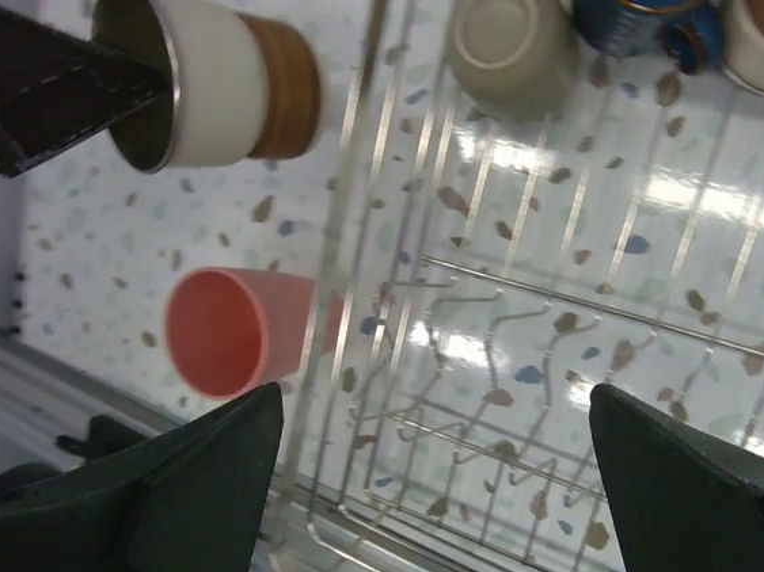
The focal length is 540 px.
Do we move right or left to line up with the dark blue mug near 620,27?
right
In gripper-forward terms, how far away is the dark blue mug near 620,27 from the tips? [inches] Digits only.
7.2
